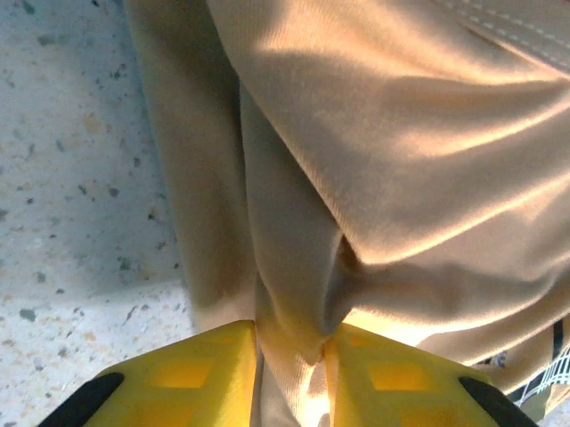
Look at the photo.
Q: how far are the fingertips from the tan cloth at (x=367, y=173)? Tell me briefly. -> 1.9 in away.
